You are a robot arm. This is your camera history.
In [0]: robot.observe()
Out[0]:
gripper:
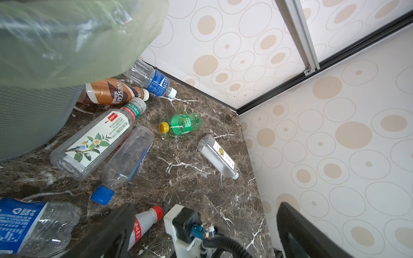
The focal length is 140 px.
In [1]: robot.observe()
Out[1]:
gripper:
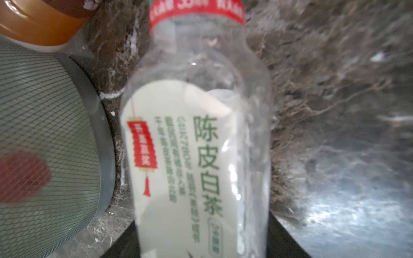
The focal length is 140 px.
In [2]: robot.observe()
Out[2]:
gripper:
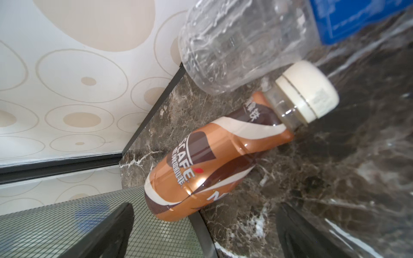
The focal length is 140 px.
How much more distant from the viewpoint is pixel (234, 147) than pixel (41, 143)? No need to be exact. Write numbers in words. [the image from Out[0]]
forty-eight centimetres

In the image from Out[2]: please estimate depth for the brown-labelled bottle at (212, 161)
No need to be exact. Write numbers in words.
ten centimetres

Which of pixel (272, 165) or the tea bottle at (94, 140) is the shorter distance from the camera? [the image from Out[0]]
the tea bottle at (94, 140)

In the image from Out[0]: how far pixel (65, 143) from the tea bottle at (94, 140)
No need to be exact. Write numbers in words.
four centimetres

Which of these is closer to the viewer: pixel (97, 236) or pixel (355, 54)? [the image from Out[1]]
pixel (355, 54)

